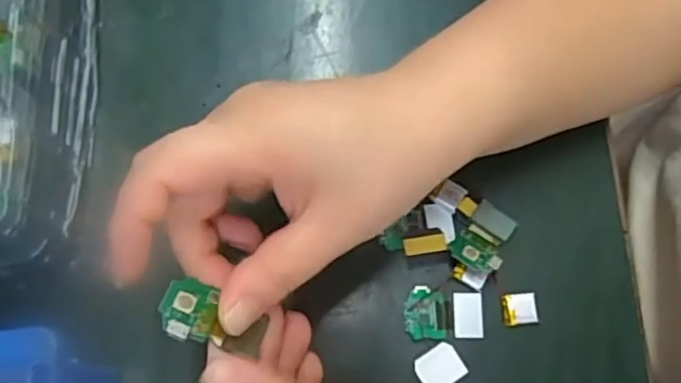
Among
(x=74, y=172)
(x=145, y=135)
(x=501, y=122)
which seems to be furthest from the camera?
(x=145, y=135)

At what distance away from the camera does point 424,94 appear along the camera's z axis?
0.252 meters

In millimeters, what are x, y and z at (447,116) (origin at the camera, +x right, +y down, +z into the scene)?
(42, -29, 249)

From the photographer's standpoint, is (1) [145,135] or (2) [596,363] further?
(1) [145,135]

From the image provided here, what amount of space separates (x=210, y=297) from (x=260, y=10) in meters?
0.192

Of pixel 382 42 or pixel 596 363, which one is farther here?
pixel 382 42

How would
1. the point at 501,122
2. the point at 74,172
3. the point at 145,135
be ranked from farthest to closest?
1. the point at 145,135
2. the point at 74,172
3. the point at 501,122

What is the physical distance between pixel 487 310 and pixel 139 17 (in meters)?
0.251

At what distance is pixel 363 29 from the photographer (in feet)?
1.183

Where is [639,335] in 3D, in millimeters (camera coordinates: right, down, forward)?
(148, 71, 315)

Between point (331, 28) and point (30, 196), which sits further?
point (331, 28)

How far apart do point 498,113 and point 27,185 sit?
0.205m

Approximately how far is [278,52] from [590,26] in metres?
0.165

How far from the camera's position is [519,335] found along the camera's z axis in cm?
31.0

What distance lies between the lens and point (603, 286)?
0.320 meters

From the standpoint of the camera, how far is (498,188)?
328mm

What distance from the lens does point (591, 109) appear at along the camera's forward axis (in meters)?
0.307

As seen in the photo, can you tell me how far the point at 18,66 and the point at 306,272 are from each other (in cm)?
17.4

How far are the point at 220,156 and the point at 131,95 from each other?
16.1 centimetres

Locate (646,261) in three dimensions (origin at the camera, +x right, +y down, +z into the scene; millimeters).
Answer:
(168, 39, 352)

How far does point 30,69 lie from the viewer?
0.301 metres

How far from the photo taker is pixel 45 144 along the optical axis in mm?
291

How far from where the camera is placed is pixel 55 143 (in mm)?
295
